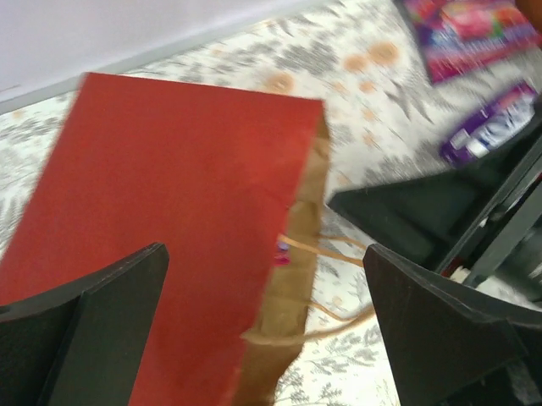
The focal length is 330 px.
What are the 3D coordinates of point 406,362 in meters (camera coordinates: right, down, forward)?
(0.043, 0.050, 0.105)

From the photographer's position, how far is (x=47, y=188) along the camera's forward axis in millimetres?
292

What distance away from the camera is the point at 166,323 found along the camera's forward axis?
0.689 ft

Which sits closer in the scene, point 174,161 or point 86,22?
point 174,161

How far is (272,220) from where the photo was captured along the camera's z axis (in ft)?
0.718

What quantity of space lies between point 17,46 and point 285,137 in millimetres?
444

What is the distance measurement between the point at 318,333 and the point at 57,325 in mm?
313

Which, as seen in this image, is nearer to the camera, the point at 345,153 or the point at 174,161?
the point at 174,161

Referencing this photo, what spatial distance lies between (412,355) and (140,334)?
3.64 inches

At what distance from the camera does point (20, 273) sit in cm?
26.6

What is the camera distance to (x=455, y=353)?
0.255 feet

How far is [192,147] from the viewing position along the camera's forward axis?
258 millimetres

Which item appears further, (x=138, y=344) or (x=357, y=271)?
(x=357, y=271)

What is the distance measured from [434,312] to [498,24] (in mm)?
468

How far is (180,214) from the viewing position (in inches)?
9.36

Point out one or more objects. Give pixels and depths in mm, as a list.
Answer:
- paper bag (169, 186): 250 mm

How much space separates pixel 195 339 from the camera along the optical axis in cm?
20.2

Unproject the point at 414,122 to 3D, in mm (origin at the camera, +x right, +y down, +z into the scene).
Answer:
(176, -107, 407)
